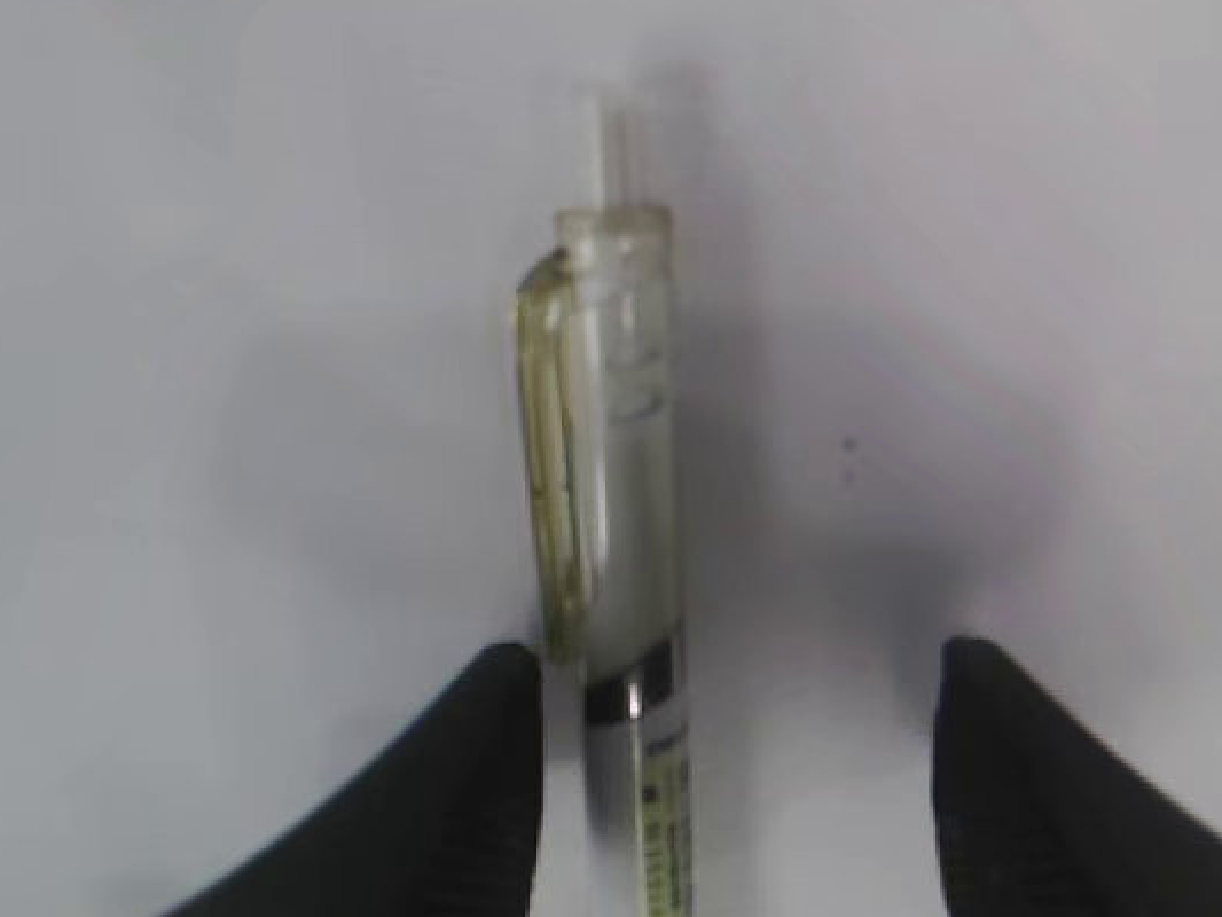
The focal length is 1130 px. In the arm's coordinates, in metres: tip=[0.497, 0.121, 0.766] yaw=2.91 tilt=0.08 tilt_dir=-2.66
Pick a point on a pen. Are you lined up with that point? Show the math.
Pen: pixel (608, 604)
Going straight down, the gripper lands at: (736, 697)
Gap right in the picture ≈ -0.014 m
Gap up in the picture ≈ 0.016 m
Picture right, in the arm's axes = (cos(yaw), sin(yaw)) = (cos(2.91), sin(2.91)) = (-0.973, 0.230)
Picture up, in the arm's axes = (-sin(yaw), cos(yaw)) = (-0.230, -0.973)
Move = gap right × picture right + gap up × picture up = -0.014 × (-0.973, 0.230) + 0.016 × (-0.230, -0.973) = (0.010, -0.019) m
Goal = tip + move = (0.497, 0.121) + (0.010, -0.019) = (0.507, 0.102) m
Distance to move = √(0.010² + (-0.019)²) = 0.021 m
Lined up (within 0.02 m)? 0.021 ≥ 0.02, so no
